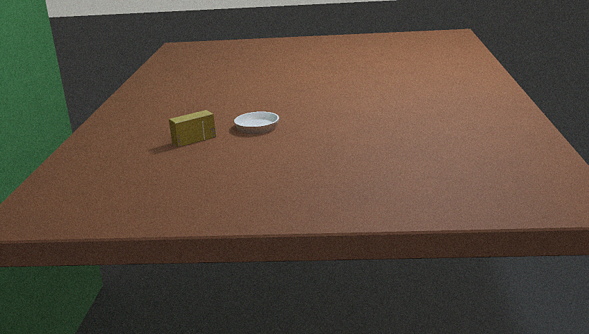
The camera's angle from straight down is 67°.
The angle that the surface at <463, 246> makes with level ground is 90°.
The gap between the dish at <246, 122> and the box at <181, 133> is 31 millimetres.
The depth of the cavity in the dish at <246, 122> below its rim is 9 millimetres.
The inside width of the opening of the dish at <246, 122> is 57 millimetres.
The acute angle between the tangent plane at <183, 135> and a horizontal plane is 90°.
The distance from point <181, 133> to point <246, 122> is 105 millimetres.
